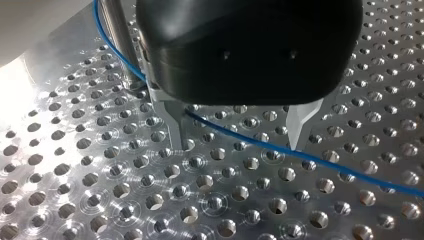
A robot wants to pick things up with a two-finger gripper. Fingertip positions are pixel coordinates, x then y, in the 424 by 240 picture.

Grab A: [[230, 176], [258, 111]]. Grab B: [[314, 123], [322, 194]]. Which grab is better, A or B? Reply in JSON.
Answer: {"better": "A", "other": "slips"}

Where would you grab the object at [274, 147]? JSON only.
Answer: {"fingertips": [[241, 160], [255, 125]]}

